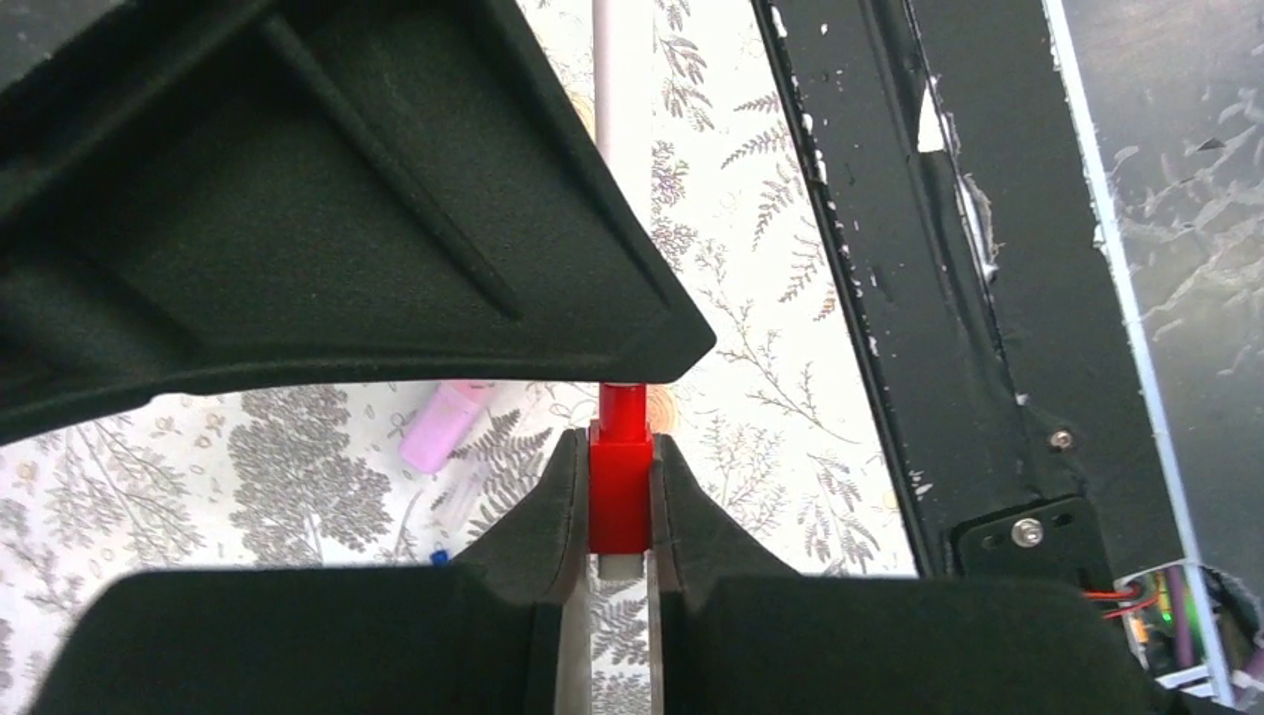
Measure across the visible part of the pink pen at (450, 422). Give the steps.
Actual span ≈ 2.4 cm
Opposite edges: (427, 405), (465, 433)
Span in pixels = √((465 - 427)² + (433 - 405)²) = 47 px
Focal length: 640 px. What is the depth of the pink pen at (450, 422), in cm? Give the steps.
Depth = focal length × actual span / span in pixels = 640 × 2.4 / 47 = 32.7 cm
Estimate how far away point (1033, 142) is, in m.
0.30
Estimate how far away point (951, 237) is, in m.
0.31
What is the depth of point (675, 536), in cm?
8.6
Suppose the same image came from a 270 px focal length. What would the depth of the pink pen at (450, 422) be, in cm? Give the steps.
Depth = focal length × actual span / span in pixels = 270 × 2.4 / 47 = 13.8 cm
